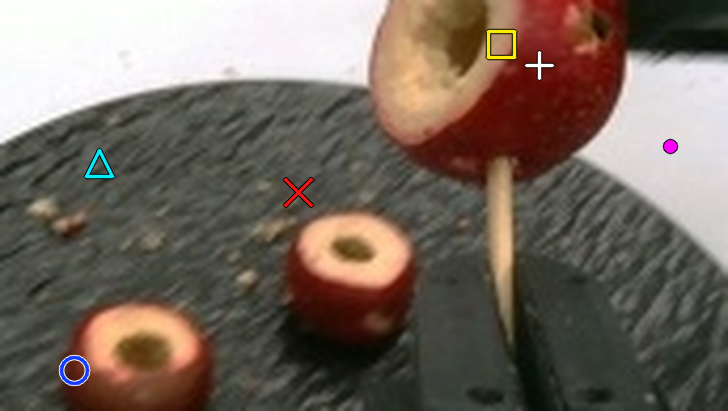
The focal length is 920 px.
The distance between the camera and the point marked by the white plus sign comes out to 8.5 cm.
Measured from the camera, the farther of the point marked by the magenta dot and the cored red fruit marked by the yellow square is the point marked by the magenta dot.
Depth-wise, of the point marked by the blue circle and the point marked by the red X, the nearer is the point marked by the blue circle.
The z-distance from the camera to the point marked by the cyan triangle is 23.4 cm.
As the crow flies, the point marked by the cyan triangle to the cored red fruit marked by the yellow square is 16.8 cm.
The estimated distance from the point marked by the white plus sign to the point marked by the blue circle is 12.4 cm.
